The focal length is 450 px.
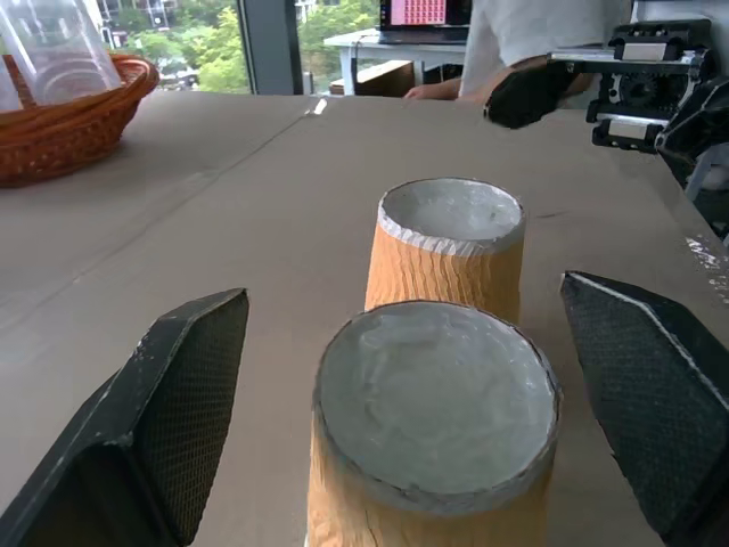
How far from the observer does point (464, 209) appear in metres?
0.157

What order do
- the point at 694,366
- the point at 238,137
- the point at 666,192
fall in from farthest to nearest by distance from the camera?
the point at 238,137 → the point at 666,192 → the point at 694,366

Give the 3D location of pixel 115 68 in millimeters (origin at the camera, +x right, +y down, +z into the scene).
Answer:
(-244, -199, 434)

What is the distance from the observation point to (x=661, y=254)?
266mm

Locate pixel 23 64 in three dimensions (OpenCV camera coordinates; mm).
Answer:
(-320, -195, 415)

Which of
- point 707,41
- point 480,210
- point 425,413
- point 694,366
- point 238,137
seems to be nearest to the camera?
point 694,366

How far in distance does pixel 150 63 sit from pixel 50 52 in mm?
89

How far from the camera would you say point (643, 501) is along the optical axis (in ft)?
0.235

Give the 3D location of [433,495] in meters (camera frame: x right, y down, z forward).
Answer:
(0.010, 0.034, 0.069)

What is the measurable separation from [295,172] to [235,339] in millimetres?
318

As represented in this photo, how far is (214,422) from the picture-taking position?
0.080m

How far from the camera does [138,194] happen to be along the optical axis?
368 mm

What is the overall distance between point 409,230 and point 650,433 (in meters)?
0.085

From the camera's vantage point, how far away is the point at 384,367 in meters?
0.092

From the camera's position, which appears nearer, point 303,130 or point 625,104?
point 625,104

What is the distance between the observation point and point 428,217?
15.4 cm

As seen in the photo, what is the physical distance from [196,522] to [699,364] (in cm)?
7.9

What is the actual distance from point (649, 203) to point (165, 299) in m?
0.333

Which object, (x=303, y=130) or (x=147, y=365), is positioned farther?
(x=303, y=130)

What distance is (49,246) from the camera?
30.3 centimetres

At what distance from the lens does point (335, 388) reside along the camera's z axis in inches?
3.46

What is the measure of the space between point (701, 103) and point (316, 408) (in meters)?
0.173

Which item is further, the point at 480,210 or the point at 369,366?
the point at 480,210
